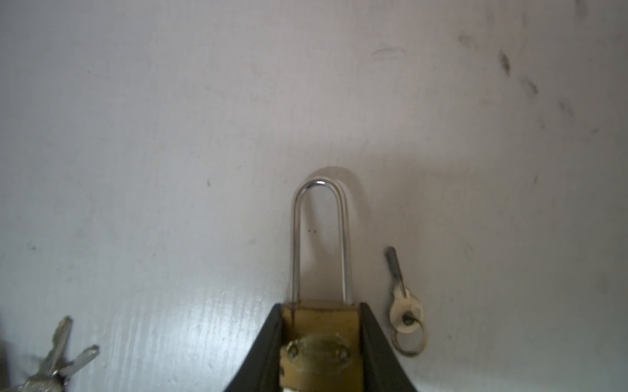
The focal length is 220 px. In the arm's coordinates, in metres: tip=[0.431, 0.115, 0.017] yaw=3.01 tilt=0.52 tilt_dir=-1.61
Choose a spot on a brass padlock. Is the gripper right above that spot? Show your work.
Brass padlock: at (319, 353)
Where the gripper would land: (319, 316)
Offset right in the picture ≈ 0.000 m
Offset up in the picture ≈ -0.006 m
Picture right, in the arm's axes = (cos(yaw), sin(yaw)) = (cos(3.01), sin(3.01)) = (-0.991, 0.131)
Picture up, in the arm's axes = (-sin(yaw), cos(yaw)) = (-0.131, -0.991)
Move = offset right × picture right + offset up × picture up = 0.000 × (-0.991, 0.131) + (-0.006) × (-0.131, -0.991) = (0.001, 0.006) m
Target = tip + move = (0.431, 0.115) + (0.001, 0.006) = (0.432, 0.121) m
Length of the move = √(0.001² + 0.006²) = 0.006 m
Lined up (within 0.02 m)? 0.006 < 0.02, so yes
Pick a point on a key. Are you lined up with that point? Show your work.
Key: at (406, 308)
Where the gripper would land: (319, 316)
Offset right in the picture ≈ 0.038 m
Offset up in the picture ≈ 0.002 m
Picture right, in the arm's axes = (cos(yaw), sin(yaw)) = (cos(3.01), sin(3.01)) = (-0.991, 0.131)
Picture up, in the arm's axes = (-sin(yaw), cos(yaw)) = (-0.131, -0.991)
Move = offset right × picture right + offset up × picture up = 0.038 × (-0.991, 0.131) + 0.002 × (-0.131, -0.991) = (-0.038, 0.003) m
Target = tip + move = (0.431, 0.115) + (-0.038, 0.003) = (0.393, 0.118) m
Length of the move = √((-0.038)² + 0.003²) = 0.038 m
Lined up (within 0.02 m)? 0.038 ≥ 0.02, so no
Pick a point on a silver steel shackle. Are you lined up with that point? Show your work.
Silver steel shackle: at (315, 181)
Where the gripper would land: (319, 316)
Offset right in the picture ≈ -0.002 m
Offset up in the picture ≈ 0.055 m
Picture right, in the arm's axes = (cos(yaw), sin(yaw)) = (cos(3.01), sin(3.01)) = (-0.991, 0.131)
Picture up, in the arm's axes = (-sin(yaw), cos(yaw)) = (-0.131, -0.991)
Move = offset right × picture right + offset up × picture up = -0.002 × (-0.991, 0.131) + 0.055 × (-0.131, -0.991) = (-0.005, -0.055) m
Target = tip + move = (0.431, 0.115) + (-0.005, -0.055) = (0.426, 0.060) m
Length of the move = √((-0.005)² + (-0.055)²) = 0.055 m
Lined up (within 0.02 m)? 0.055 ≥ 0.02, so no
